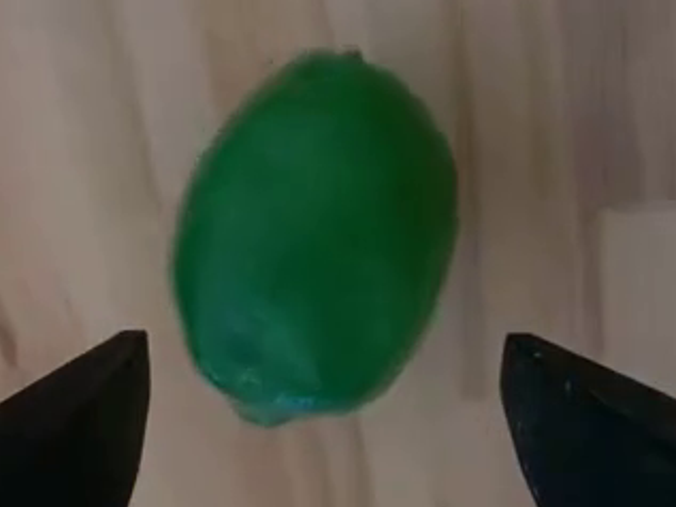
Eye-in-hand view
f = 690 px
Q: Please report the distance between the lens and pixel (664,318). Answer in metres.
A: 0.191
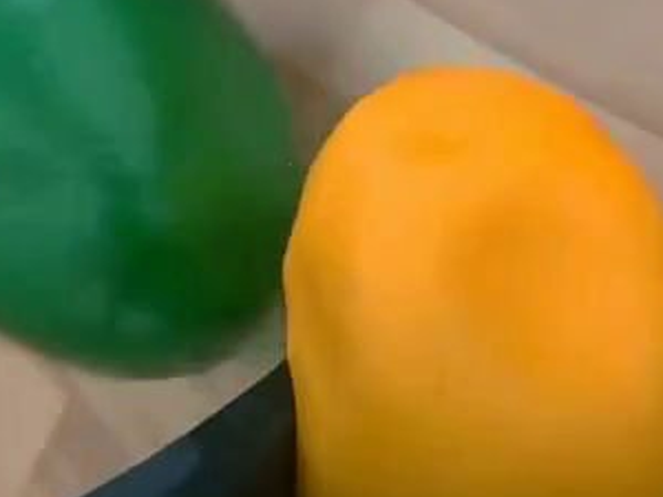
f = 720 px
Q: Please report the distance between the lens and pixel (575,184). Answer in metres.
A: 0.073
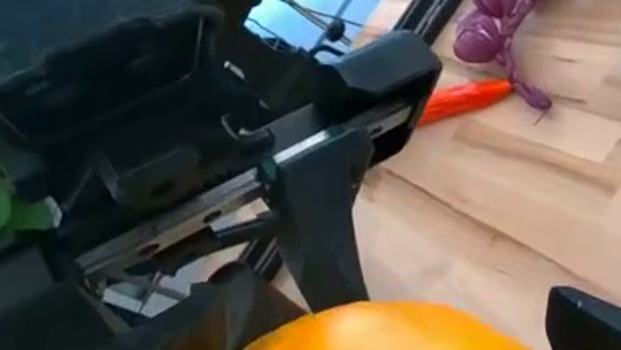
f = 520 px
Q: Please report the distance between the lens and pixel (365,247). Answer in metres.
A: 0.599
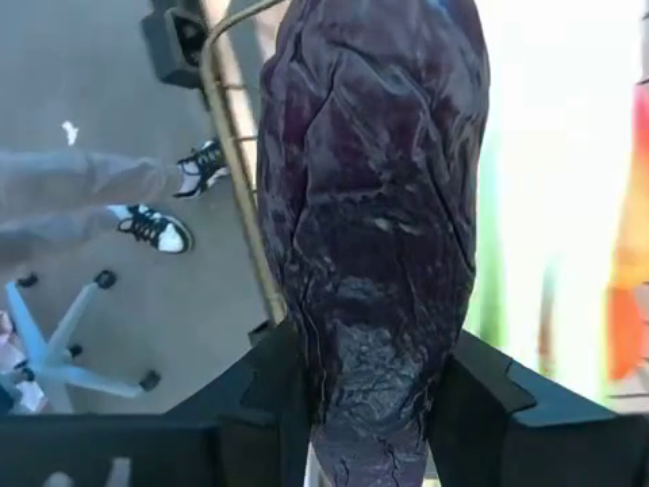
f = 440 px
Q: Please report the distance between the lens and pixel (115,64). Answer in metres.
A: 1.334
